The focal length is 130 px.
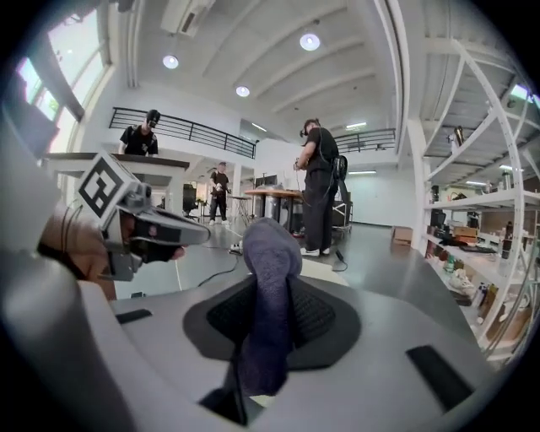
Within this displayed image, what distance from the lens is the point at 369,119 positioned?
4888 millimetres

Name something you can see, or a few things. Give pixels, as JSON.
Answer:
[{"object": "dark cloth", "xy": [271, 261]}]

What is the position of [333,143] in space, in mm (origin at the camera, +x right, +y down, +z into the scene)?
(748, -821, 1323)

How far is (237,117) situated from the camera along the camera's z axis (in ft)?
17.316

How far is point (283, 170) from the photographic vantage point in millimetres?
4434

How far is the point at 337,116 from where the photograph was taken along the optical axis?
17.950 ft

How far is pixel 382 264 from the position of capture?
3.555 feet

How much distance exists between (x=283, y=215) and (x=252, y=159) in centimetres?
443.2

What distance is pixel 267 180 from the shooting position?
15.399 ft

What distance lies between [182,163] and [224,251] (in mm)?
1125

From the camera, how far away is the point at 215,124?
4.729 metres

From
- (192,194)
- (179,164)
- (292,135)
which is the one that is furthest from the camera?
(292,135)

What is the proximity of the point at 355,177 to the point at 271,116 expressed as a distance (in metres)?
5.538

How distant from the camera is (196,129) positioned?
4247 mm

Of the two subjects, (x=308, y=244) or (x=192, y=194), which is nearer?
(x=308, y=244)

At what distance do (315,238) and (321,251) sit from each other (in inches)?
8.50

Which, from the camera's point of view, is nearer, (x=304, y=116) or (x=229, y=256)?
(x=229, y=256)

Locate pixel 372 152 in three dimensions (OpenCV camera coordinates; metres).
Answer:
(3.607, -2.117, 3.574)
